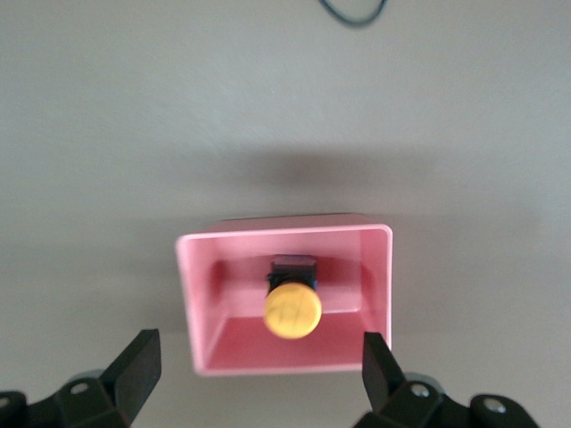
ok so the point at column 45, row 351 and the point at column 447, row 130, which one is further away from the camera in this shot point at column 45, row 351
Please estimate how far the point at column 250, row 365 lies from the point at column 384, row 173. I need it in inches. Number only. 7.6
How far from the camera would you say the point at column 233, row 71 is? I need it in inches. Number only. 11.2
